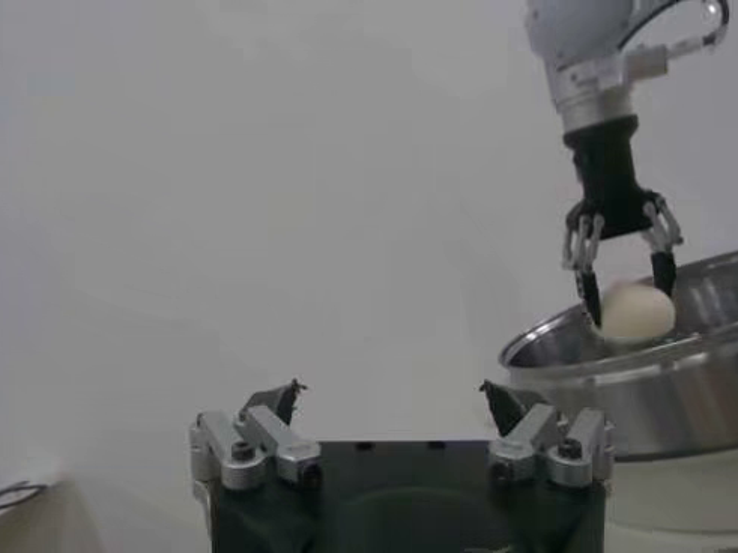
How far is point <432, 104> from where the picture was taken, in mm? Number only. 696
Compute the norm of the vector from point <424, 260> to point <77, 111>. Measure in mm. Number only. 526
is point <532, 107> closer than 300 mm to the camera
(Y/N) N
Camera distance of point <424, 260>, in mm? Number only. 701
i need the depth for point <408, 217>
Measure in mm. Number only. 698
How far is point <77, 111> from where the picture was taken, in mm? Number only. 678
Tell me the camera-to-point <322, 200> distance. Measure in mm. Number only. 692
